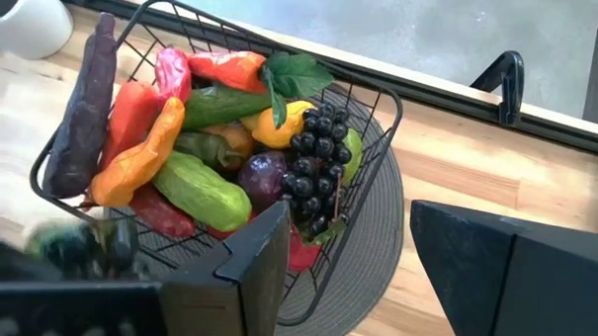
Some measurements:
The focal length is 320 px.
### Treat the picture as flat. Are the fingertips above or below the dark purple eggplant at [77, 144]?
below

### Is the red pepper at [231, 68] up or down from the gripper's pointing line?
up

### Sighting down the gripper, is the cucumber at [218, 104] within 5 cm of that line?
no

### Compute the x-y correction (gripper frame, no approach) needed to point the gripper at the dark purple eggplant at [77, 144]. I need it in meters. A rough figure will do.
0.23 m left, 0.03 m down

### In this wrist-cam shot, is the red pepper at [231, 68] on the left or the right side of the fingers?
left

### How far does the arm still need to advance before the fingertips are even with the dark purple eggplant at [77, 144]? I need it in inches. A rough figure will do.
7 in

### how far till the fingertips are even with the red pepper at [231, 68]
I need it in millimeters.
229 mm

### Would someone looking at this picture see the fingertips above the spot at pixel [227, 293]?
yes

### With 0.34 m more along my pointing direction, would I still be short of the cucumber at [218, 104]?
no

